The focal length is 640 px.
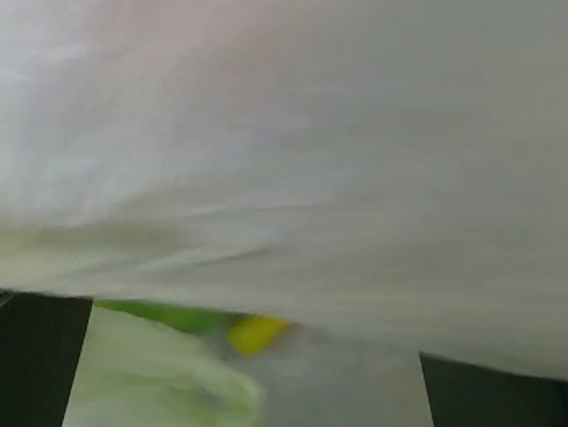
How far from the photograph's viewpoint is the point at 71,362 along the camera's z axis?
13.7 centimetres

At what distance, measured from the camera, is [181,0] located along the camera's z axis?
15.5 cm

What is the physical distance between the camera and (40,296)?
121mm

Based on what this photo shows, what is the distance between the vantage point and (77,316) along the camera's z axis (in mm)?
140

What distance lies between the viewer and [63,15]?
0.159 metres

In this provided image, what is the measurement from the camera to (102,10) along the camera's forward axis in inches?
6.22

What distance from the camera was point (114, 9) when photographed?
0.158 m
